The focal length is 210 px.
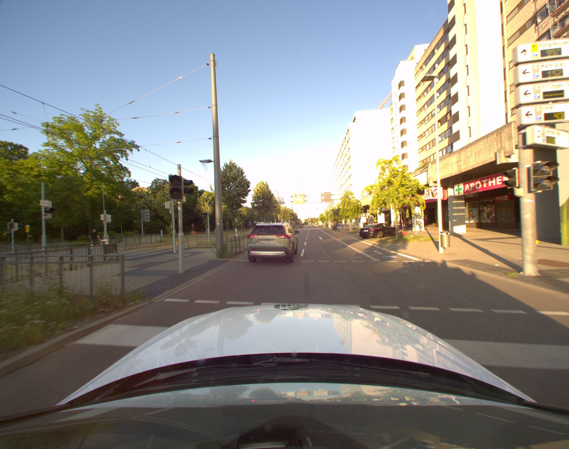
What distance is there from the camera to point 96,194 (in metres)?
31.9

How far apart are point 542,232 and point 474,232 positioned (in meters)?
7.69

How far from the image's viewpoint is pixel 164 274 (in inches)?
281

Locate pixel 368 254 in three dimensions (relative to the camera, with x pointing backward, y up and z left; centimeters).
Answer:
(-1122, -163, -423)

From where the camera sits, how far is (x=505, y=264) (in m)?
7.43

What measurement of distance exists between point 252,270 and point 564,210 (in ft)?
47.4

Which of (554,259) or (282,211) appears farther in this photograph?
(282,211)

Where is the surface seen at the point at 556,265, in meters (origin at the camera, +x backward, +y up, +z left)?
(-7.01, -1.37, -8.82)

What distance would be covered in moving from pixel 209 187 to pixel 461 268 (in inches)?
3212

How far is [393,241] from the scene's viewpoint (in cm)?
1657

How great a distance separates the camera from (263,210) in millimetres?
28144

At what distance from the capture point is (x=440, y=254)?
33.7 feet

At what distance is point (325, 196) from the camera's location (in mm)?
39834

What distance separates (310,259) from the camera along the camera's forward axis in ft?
32.4

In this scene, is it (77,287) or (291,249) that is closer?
(77,287)

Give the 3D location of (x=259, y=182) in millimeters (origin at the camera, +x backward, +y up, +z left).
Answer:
(-28235, 5386, 3803)

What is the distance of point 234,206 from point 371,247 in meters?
11.1

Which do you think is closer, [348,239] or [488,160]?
[488,160]

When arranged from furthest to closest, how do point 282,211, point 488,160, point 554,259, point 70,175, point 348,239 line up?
point 282,211 → point 70,175 → point 348,239 → point 488,160 → point 554,259

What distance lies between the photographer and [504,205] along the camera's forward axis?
2018cm

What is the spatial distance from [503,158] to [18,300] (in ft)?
65.6

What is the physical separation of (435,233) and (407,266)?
17294mm

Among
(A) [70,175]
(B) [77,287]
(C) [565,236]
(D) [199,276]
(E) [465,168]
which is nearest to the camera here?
(B) [77,287]
